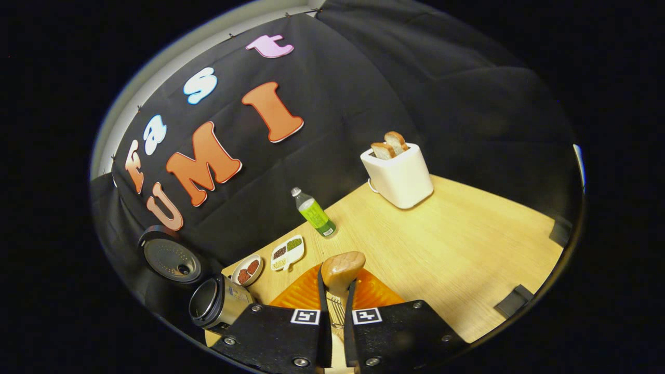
Which lies at the greater depth: the surface at (298, 227) or the wooden spoon at pixel (340, 270)? the surface at (298, 227)
Farther one, the surface at (447, 237) or the surface at (239, 113)? the surface at (239, 113)
Is the surface at (411, 151) nearer to the point the photo was taken from than the surface at (198, 170)? True or false? true
What's the depth to the surface at (268, 168)? Roughly is fine. Say it as you would aloud. sixty-seven centimetres
